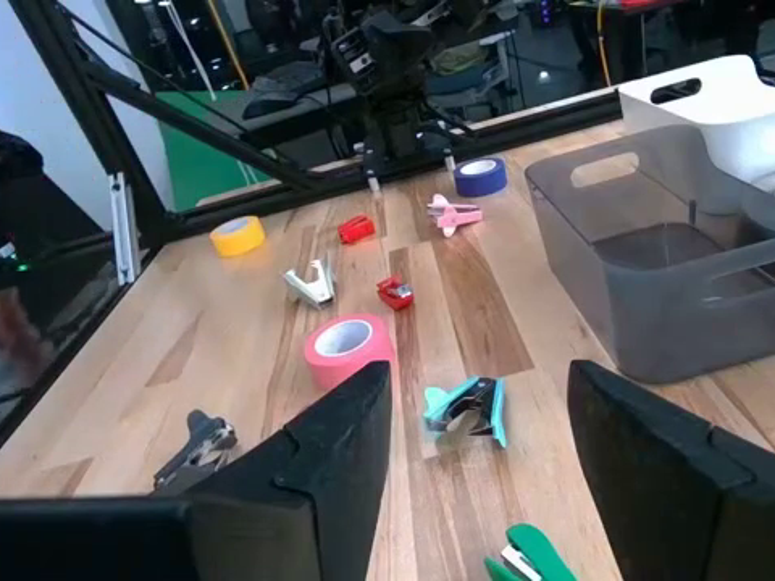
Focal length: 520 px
Query: If the gripper moved sideways into the pink tape roll, which side of the gripper, left or right, would lead into the contact, as the camera sees it?
Result: left
Query: If the gripper must move toward the pink tape roll, should it shift left or right in this view?
Result: left
